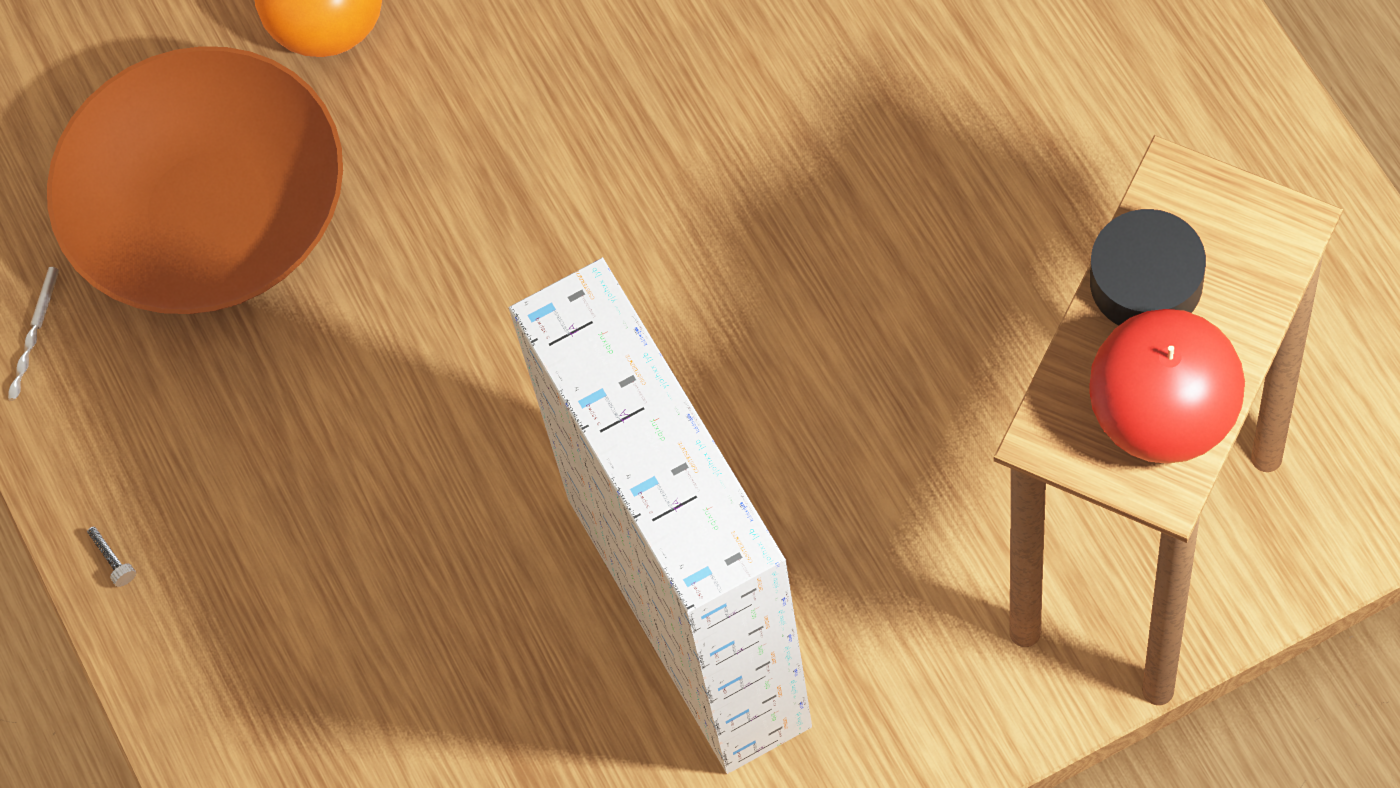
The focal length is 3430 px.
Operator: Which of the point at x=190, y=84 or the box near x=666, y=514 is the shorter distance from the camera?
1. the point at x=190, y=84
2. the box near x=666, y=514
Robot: 2.
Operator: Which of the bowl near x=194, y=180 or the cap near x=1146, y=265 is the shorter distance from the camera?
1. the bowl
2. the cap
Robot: 2.
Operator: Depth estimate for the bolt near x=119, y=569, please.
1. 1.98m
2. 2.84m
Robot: 1.
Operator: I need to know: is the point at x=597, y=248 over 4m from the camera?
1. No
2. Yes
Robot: 1.
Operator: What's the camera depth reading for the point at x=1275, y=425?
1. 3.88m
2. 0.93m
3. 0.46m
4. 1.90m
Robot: 4.
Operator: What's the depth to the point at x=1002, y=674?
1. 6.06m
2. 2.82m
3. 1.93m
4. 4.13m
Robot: 3.
